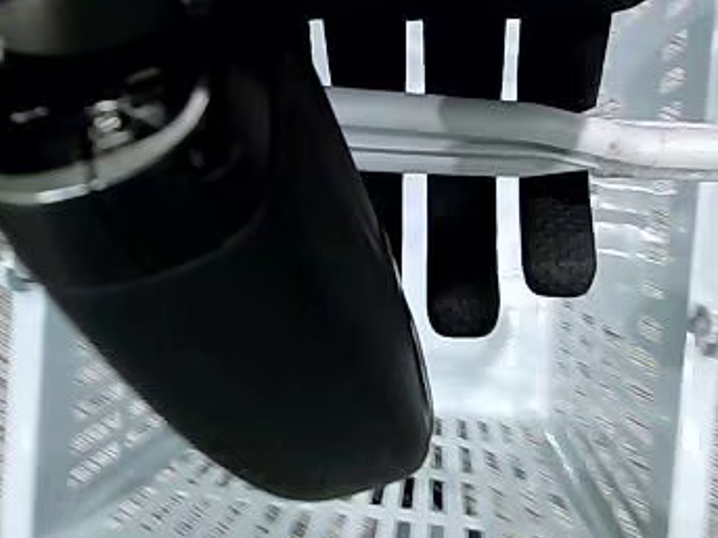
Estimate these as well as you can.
From where the picture was taken, the spot at (227, 298) is about 6.1 centimeters away.
Looking through the camera, the spot at (304, 528) is about 30.6 centimeters away.
The actual distance between the spot at (532, 229) and the spot at (333, 436) is close to 6.9 centimeters.
Looking at the spot at (606, 398) and the spot at (354, 178), what sits nearer the lens is the spot at (354, 178).
The camera's distance to the spot at (455, 101) comes out to 10.7 centimeters.
From where the picture was taken, the spot at (532, 229) is about 12.9 centimeters away.
The vector from the spot at (354, 178) to the spot at (606, 398) has a length of 30.0 centimeters.
Looking through the camera, the spot at (333, 436) is about 7.9 centimeters away.
